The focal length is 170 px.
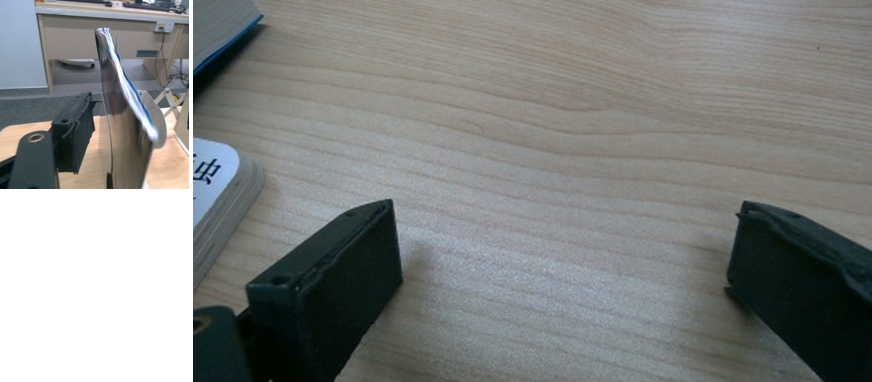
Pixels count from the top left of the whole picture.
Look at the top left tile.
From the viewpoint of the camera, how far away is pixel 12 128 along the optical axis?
46.2 cm

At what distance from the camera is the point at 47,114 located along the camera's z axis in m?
1.448

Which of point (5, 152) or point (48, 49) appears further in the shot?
point (48, 49)

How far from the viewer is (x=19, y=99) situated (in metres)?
1.617

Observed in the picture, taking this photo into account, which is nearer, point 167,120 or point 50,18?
point 167,120

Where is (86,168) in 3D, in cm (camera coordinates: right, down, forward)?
(-1.6, 15.6, 36.5)

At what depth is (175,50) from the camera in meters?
1.586

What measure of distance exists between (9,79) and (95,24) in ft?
2.757

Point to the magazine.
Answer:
(125, 130)

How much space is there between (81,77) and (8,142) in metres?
1.543

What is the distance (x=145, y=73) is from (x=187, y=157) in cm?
180.0

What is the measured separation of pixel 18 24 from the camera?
1.295 metres

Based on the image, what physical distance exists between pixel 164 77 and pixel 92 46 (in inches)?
34.33

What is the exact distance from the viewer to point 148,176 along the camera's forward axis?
34.5 cm

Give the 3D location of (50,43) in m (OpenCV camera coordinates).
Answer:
(-0.337, -0.409, 1.427)

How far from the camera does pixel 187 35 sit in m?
1.517

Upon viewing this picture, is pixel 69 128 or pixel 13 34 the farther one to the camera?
pixel 13 34

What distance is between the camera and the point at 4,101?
159.5cm
